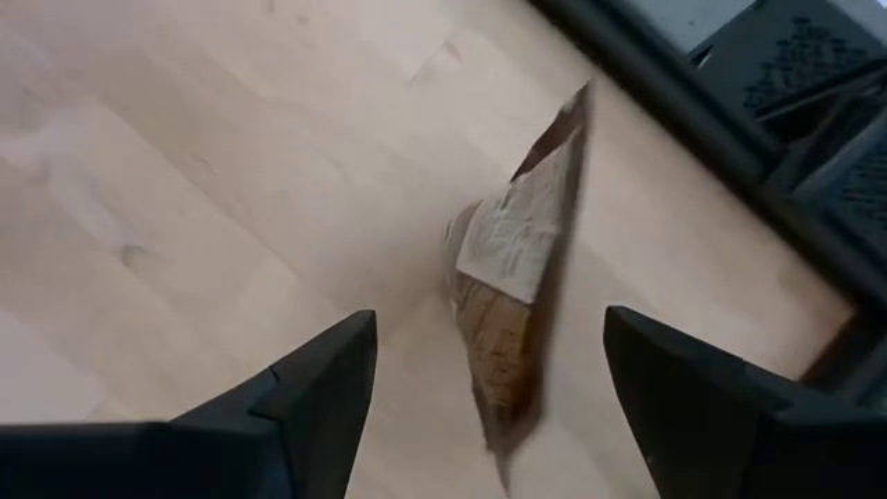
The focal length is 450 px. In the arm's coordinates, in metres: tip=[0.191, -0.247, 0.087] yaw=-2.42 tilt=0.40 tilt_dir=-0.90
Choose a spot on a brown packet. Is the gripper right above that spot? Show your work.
Brown packet: at (509, 233)
Spot straight below the gripper: (488, 327)
Error right in the image ≈ 0.006 m
Error up in the image ≈ 0.024 m
Image right, in the arm's axes = (cos(yaw), sin(yaw)) = (cos(-2.42), sin(-2.42)) = (-0.751, -0.661)
Image up, in the arm's axes = (-sin(yaw), cos(yaw)) = (0.661, -0.751)
Move = error right × image right + error up × image up = 0.006 × (-0.751, -0.661) + 0.024 × (0.661, -0.751) = (0.011, -0.022) m
Goal = tip + move = (0.191, -0.247) + (0.011, -0.022) = (0.202, -0.269) m
Length of the move = √(0.011² + (-0.022)²) = 0.025 m
Lined up (within 0.02 m)? 0.025 ≥ 0.02, so no
